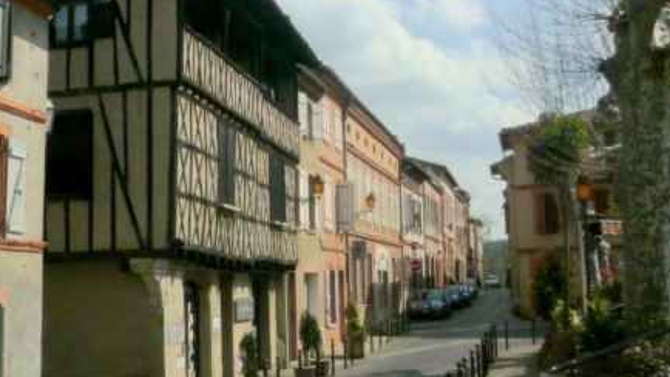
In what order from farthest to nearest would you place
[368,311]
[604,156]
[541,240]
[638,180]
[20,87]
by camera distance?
[541,240] > [368,311] > [604,156] > [20,87] > [638,180]

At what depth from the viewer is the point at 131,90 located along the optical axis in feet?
59.4

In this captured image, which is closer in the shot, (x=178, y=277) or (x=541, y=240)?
(x=178, y=277)

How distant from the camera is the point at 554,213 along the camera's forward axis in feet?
157

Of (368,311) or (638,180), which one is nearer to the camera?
(638,180)

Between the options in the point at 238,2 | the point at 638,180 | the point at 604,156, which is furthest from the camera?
the point at 238,2

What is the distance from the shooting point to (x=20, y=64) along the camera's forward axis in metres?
14.6

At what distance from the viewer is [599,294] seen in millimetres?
18933

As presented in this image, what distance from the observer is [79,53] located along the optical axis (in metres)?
18.6

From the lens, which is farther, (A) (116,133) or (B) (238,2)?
(B) (238,2)

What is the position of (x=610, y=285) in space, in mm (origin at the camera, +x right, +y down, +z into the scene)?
(5518, 1930, 19770)

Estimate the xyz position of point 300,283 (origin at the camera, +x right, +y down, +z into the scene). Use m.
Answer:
(-1.00, 2.74, 28.60)

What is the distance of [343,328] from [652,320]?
2297cm

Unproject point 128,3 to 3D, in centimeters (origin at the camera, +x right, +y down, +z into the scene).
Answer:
(-385, -344, 1831)

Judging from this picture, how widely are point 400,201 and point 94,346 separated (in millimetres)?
31722

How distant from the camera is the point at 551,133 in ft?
75.0

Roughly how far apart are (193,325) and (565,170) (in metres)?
9.12

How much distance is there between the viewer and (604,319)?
45.0 ft

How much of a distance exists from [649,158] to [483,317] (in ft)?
122

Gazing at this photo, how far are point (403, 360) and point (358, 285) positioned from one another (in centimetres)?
1162

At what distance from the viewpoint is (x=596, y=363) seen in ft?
40.1

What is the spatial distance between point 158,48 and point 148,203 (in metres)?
2.83

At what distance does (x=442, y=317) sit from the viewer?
47.3 metres
